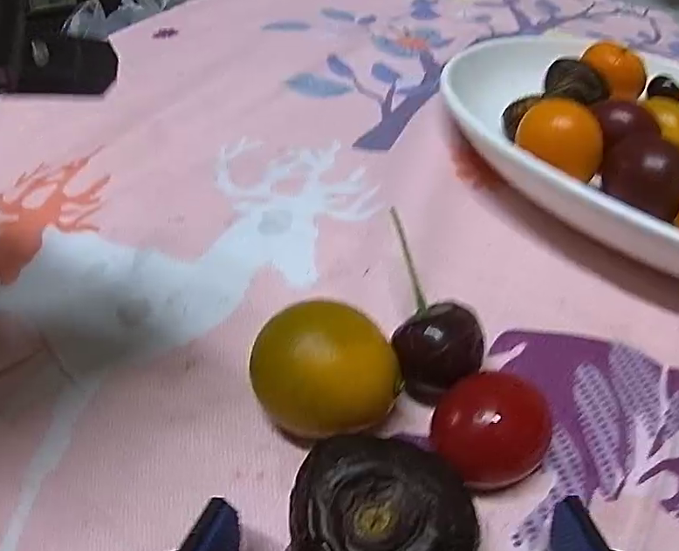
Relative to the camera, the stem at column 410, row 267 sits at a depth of 7.7 in.
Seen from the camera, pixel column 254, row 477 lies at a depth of 5.5 in.
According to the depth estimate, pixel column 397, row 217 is 8.6 in from the camera.
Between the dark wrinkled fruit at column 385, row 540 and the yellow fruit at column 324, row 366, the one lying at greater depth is the yellow fruit.
